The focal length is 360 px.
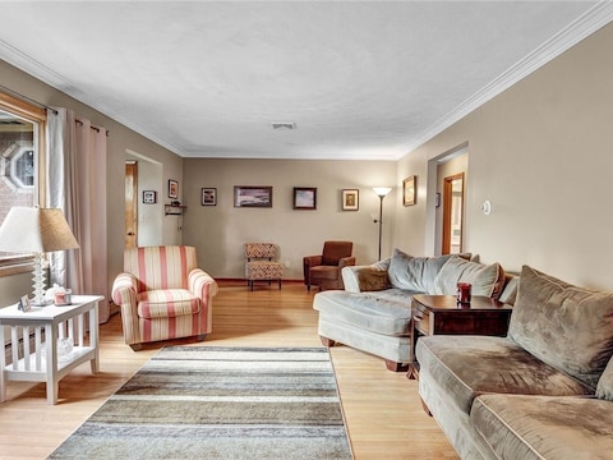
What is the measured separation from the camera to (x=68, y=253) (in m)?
3.02

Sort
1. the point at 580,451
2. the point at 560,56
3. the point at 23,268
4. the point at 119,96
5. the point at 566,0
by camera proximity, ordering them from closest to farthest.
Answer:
the point at 580,451
the point at 566,0
the point at 560,56
the point at 23,268
the point at 119,96

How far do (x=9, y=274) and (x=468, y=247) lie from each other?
3931 millimetres

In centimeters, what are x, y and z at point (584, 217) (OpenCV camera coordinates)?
(160, -7, 210)

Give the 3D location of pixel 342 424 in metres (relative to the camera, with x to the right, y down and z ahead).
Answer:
(0.20, 1.10, 2.04)

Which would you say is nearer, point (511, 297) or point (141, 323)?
point (511, 297)

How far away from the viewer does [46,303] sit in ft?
7.86

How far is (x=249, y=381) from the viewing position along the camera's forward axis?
2.58 meters

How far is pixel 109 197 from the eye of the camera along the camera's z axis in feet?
13.2

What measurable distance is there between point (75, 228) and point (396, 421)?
3001 millimetres

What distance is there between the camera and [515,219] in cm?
279

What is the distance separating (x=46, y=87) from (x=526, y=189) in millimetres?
3904

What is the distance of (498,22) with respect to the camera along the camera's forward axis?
6.81 ft

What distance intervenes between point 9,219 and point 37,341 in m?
0.78

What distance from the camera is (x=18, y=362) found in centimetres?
235

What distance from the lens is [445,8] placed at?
6.38 ft

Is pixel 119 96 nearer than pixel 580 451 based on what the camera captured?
No

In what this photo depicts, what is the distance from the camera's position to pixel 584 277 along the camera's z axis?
2.10 metres

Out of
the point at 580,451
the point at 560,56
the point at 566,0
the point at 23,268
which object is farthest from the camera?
the point at 23,268

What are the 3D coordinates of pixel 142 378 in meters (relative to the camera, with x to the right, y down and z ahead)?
(-1.18, 1.07, 2.56)

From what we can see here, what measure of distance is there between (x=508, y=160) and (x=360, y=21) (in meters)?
1.64

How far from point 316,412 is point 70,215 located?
2578 millimetres

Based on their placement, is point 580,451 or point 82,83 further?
point 82,83
